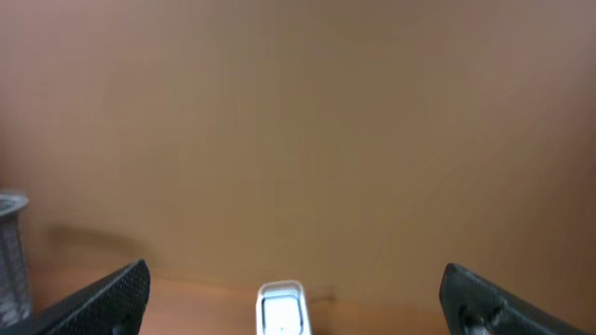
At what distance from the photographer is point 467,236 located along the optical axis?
0.553 m

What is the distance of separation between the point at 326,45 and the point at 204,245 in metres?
0.515

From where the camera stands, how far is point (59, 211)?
79.5 cm

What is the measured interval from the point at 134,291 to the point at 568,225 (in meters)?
0.663

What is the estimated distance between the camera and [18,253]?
1.865ft

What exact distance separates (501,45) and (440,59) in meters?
0.084

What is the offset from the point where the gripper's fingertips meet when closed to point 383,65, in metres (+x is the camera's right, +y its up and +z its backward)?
(0.145, 0.202, -0.400)

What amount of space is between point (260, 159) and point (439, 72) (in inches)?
13.89

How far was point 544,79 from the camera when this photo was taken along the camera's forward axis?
448mm

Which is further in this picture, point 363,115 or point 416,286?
point 416,286

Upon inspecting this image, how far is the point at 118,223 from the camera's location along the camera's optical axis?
2.485 feet

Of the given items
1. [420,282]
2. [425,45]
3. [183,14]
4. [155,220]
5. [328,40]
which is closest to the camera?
[425,45]

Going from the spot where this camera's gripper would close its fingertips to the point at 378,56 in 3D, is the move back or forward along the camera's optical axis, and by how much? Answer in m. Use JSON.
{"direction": "forward", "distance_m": 0.397}

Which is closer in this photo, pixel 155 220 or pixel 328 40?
pixel 328 40

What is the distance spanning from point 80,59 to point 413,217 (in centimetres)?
74.9

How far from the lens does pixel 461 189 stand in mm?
530

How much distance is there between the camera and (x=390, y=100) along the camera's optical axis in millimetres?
510

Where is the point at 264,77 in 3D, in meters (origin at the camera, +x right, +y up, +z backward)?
(-0.056, 0.162, -0.549)

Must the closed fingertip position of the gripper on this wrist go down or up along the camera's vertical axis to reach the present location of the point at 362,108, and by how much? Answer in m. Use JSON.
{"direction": "up", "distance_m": 0.137}

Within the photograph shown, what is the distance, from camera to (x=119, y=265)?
0.806 m

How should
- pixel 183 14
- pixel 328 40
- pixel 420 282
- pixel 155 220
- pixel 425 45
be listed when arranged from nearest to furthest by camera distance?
1. pixel 425 45
2. pixel 328 40
3. pixel 183 14
4. pixel 420 282
5. pixel 155 220

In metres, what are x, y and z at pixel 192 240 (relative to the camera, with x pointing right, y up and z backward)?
(-0.245, -0.175, -0.718)

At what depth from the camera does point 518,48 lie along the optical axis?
1.453ft

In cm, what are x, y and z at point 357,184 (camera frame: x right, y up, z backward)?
(11.8, -3.4, -57.4)

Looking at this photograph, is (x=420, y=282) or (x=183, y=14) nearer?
(x=183, y=14)

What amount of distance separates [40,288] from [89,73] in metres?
0.553

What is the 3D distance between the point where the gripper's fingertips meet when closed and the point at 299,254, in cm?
58.4
